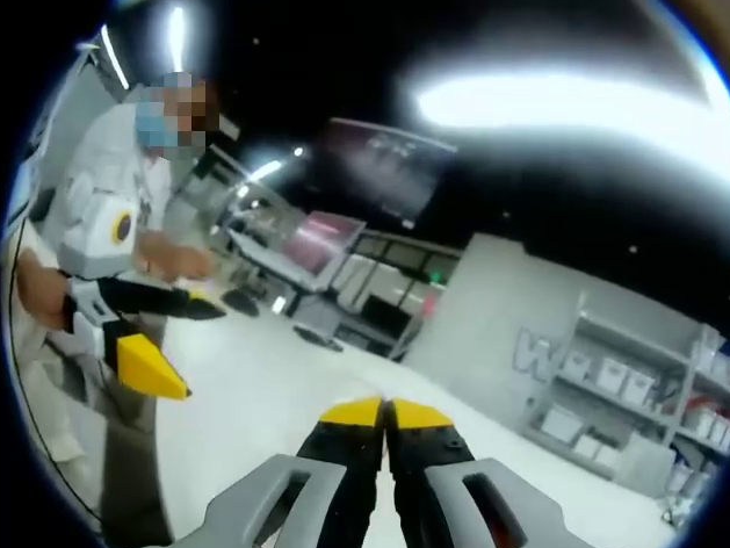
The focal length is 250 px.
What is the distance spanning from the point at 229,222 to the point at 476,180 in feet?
13.918

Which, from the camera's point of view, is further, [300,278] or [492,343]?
[492,343]

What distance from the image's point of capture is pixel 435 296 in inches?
139.13

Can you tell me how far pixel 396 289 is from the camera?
458.4 centimetres

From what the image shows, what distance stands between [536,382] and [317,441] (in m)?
3.264

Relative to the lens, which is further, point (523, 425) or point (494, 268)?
point (494, 268)

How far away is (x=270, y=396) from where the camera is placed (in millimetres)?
265

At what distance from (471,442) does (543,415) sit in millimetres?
2527

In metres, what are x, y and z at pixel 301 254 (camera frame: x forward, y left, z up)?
(0.852, 0.227, 0.069)

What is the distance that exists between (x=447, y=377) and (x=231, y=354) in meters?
3.120

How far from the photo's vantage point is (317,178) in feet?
2.881

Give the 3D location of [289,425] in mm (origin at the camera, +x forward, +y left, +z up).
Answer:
(228, 87, -168)

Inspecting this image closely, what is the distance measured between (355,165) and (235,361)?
0.767 meters

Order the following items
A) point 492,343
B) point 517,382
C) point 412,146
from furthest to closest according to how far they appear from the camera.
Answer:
point 492,343
point 517,382
point 412,146

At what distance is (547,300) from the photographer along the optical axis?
8.690 feet

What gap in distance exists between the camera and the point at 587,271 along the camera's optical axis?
243.9cm

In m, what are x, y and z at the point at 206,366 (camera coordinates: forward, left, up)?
(0.228, 0.188, -0.105)

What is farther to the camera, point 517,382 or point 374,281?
point 374,281

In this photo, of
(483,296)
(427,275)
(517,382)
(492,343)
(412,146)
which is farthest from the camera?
(427,275)

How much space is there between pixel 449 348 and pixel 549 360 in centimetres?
140.2

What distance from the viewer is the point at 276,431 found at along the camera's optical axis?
0.670 ft

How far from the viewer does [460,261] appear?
358.6 centimetres

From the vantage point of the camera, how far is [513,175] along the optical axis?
2.386 metres
